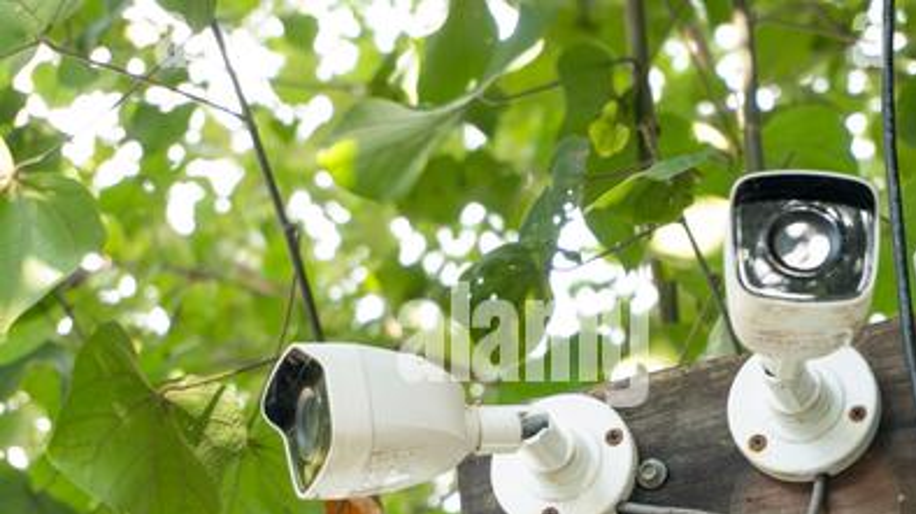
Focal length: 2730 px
Q1. Estimate the distance that separates the white security camera at (440, 429) and the camera lens at (310, 424). In centimeters, please. Reply in plain English.
A1. The actual distance between the white security camera at (440, 429) and the camera lens at (310, 424) is close to 5.6 cm.

Q2. Report the longest visible dimension of the camera lens at (310, 424). In centimeters, please. Reply in plain English.
A2. The estimate for the length of the camera lens at (310, 424) is 3.2 cm.

Q3. From the image, estimate how long the white security camera at (440, 429) really is. In centimeters, please. Reply in plain English.
A3. The actual length of the white security camera at (440, 429) is close to 16.1 cm.

Q4. How far off is the white security camera at (440, 429) from whoever took this picture (centimeters)? Reply in plain English.
A4. Measured from the camera, the white security camera at (440, 429) is 115.7 cm away.

